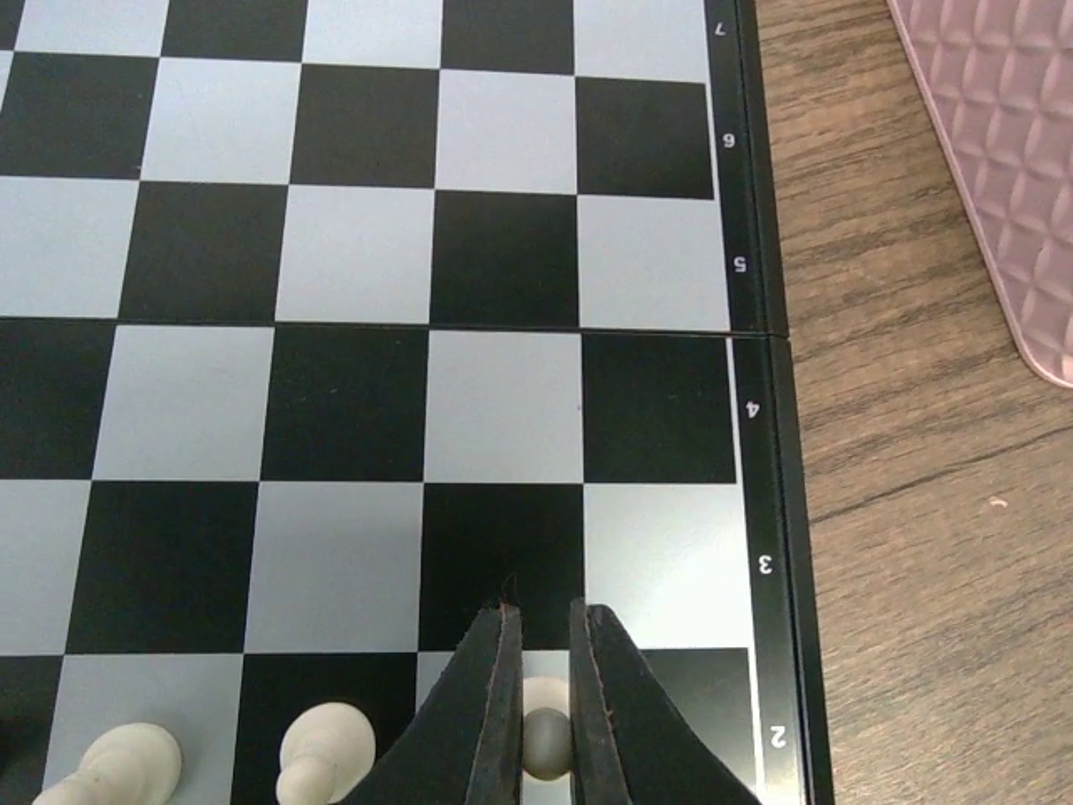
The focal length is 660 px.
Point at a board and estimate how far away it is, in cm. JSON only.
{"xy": [393, 306], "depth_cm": 13.7}
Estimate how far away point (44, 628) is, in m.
0.12
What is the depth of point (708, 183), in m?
0.15
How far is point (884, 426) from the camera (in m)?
0.16
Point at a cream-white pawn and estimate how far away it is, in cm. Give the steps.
Pixel: (329, 745)
Opposite edges: (280, 753), (374, 753)
Size in the image = 374 - 280 = 94 px
Actual size ≈ 1.6 cm
Distance from the camera = focal length × actual size / size in the image = 660 × 1.6 / 94 = 11.2 cm
